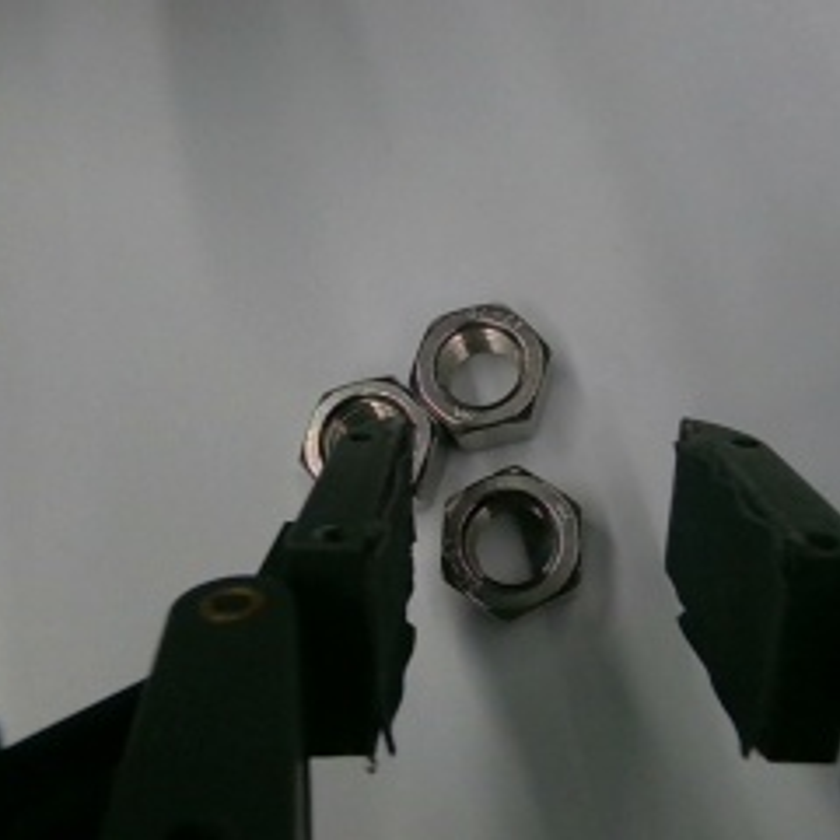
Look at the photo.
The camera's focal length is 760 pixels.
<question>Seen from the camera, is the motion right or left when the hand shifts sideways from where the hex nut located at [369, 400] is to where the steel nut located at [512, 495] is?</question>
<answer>right</answer>
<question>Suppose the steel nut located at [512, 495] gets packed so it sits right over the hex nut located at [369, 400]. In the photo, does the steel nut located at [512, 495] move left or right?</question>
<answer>left</answer>
